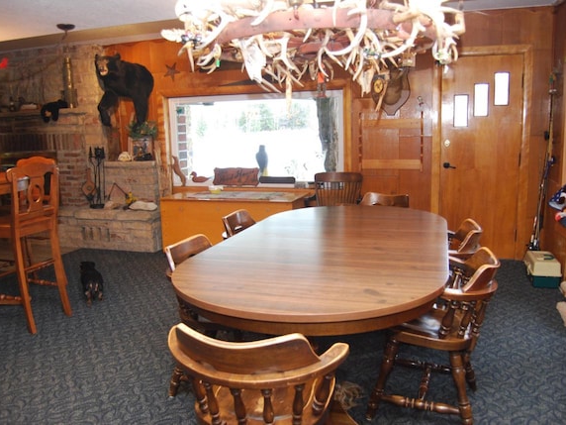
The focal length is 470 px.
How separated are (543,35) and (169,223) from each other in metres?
4.16

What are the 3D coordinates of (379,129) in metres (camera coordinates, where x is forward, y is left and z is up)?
(4.87, -1.00, 0.87)

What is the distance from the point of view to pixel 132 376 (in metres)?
2.65

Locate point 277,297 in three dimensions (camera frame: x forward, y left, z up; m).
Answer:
(1.66, 0.02, -0.30)

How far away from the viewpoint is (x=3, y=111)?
6172 millimetres

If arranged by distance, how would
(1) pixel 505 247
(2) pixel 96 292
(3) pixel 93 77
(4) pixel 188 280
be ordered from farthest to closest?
(3) pixel 93 77 → (1) pixel 505 247 → (2) pixel 96 292 → (4) pixel 188 280

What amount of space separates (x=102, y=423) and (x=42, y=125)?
480 centimetres

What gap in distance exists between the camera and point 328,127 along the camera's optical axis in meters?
5.14

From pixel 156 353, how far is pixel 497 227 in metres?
3.51

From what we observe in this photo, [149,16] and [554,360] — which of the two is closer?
[554,360]

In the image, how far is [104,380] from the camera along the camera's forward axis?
2.62m

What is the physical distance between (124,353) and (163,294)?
104cm

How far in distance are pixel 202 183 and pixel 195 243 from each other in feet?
11.0

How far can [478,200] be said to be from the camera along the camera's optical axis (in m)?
4.70

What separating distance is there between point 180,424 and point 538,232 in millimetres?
3664

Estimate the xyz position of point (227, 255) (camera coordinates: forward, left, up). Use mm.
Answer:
(2254, 267, -204)

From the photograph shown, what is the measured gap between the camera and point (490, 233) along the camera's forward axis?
186 inches

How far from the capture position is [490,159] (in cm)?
461

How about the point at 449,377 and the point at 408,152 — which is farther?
the point at 408,152

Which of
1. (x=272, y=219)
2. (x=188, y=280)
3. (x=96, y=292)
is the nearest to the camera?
(x=188, y=280)

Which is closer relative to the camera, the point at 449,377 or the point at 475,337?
the point at 475,337

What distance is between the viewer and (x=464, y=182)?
4.71 meters

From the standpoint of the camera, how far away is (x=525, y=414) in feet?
7.15
